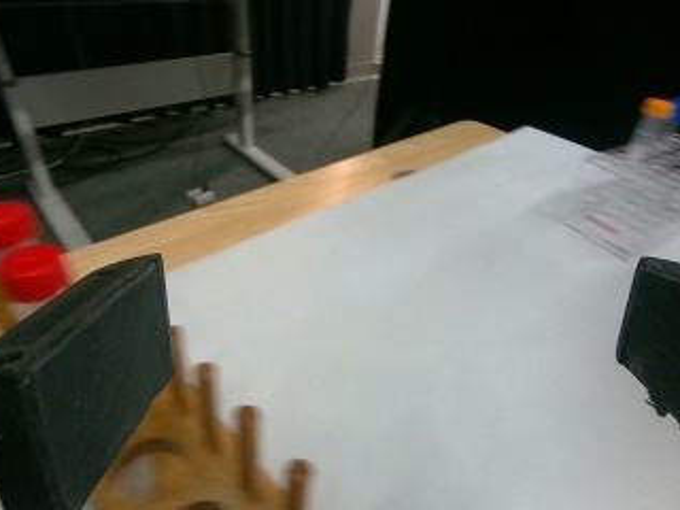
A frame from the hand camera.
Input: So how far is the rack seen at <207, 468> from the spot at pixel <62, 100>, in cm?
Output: Close to 159.2 centimeters.
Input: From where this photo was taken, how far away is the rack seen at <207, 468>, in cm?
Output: Looks like 21.7 centimeters.
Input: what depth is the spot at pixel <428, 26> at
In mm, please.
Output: About 1401 millimeters from the camera.
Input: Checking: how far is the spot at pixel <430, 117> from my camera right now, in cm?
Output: Maybe 161.4 centimeters.
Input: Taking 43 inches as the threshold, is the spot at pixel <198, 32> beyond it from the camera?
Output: Yes.
